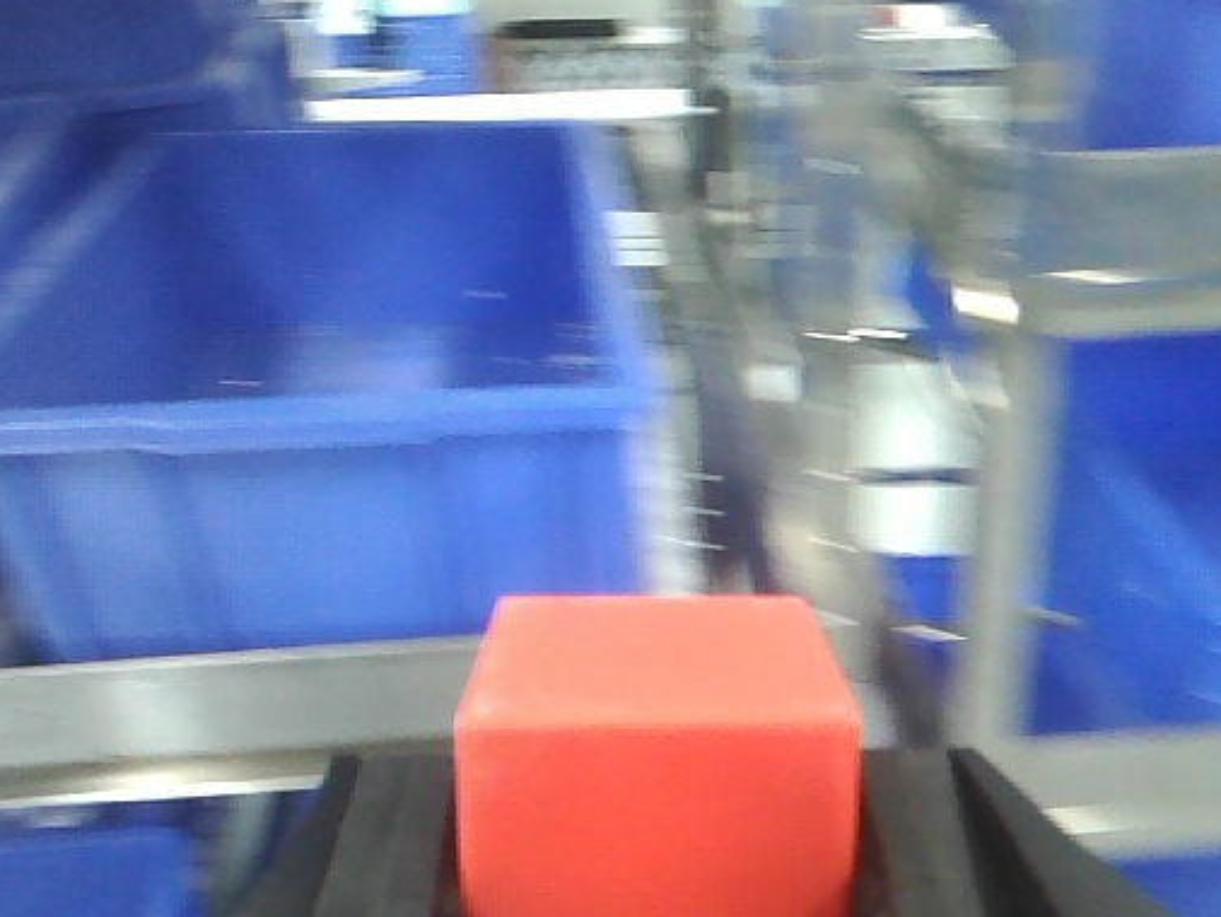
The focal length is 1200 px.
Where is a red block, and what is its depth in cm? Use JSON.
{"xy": [659, 749], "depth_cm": 9.8}
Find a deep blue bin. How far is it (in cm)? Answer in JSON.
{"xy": [1190, 56], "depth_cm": 65.3}
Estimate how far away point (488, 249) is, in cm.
95.6
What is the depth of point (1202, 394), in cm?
108.9
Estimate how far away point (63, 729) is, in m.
0.668
